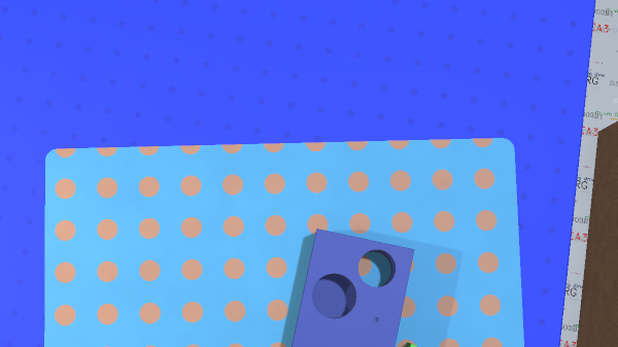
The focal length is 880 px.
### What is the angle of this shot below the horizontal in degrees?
82°

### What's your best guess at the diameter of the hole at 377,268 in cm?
3.8 centimetres

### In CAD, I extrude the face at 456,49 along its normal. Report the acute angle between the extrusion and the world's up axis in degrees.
0°

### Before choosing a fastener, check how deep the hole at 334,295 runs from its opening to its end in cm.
3.2 centimetres

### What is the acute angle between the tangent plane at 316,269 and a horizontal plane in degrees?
0°

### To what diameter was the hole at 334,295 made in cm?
4.6 centimetres

